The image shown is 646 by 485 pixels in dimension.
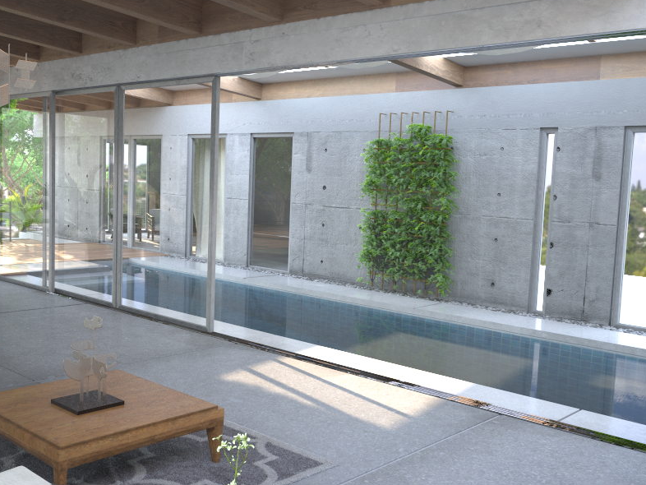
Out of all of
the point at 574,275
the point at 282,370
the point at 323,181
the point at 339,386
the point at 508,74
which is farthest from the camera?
the point at 323,181

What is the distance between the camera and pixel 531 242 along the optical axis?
9.77 metres

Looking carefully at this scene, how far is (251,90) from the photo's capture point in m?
13.1

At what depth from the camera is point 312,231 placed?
40.8ft

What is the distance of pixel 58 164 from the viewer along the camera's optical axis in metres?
9.89

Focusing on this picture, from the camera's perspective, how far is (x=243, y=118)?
531 inches

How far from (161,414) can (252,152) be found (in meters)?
9.72

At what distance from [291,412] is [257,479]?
125cm

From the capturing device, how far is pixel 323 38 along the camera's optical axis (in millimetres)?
6444

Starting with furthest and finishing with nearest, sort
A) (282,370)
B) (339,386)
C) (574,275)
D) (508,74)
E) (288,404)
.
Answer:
(508,74) → (574,275) → (282,370) → (339,386) → (288,404)

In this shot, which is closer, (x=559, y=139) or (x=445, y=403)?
(x=445, y=403)

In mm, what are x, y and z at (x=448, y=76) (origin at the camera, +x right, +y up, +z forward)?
(1744, 2304, 10176)

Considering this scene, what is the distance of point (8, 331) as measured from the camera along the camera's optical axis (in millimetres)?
7539

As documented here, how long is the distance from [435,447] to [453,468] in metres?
0.35

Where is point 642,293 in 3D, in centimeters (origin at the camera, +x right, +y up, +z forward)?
(390, -62, 891)

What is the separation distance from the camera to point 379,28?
19.8 ft

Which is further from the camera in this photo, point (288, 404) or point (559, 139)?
point (559, 139)

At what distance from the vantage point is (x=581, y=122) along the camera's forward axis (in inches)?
365

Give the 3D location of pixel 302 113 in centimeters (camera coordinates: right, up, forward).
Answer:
(-36, 221, 1249)

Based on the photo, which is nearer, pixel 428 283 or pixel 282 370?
pixel 282 370

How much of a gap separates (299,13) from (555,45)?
3.87 meters

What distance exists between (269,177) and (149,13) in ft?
20.6

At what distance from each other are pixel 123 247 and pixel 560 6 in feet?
19.3
